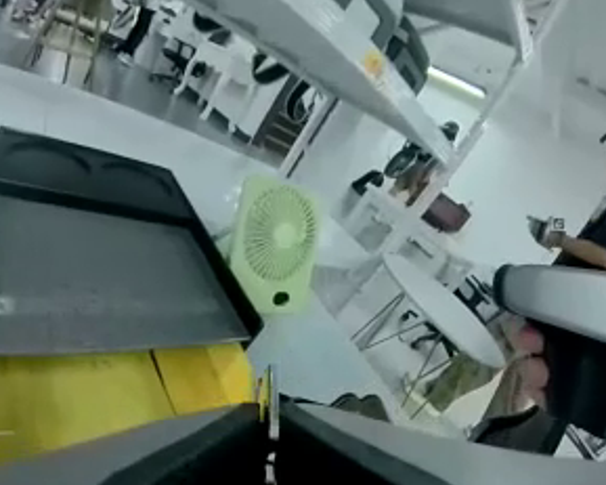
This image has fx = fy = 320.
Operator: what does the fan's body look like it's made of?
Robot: It looks like light green plastic.
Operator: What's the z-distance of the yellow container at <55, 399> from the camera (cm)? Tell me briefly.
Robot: Depth: 15.3 centimeters.
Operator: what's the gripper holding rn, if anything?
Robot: nothing that I can see
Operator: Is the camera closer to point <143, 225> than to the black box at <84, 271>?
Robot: nope
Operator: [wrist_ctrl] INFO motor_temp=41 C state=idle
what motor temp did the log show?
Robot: The log shows a motor temp of 41 C.
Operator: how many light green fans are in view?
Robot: just one
